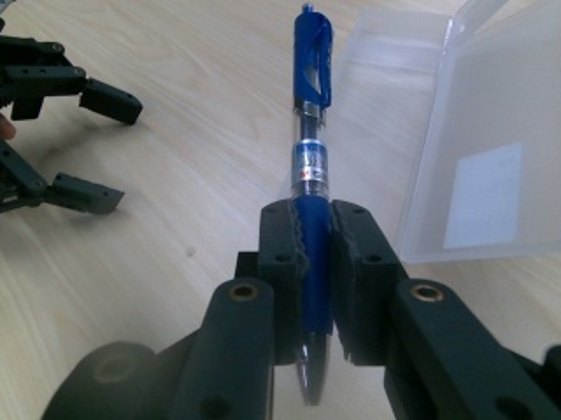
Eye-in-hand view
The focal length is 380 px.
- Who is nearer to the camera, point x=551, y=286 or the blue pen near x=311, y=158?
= blue pen near x=311, y=158
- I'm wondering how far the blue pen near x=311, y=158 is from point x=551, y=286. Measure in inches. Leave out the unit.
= 6.3
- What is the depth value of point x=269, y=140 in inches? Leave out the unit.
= 10.5
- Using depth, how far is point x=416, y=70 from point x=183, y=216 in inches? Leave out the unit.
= 8.0
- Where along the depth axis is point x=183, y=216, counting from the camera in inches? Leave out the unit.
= 9.5
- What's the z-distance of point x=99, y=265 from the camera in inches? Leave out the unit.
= 9.1
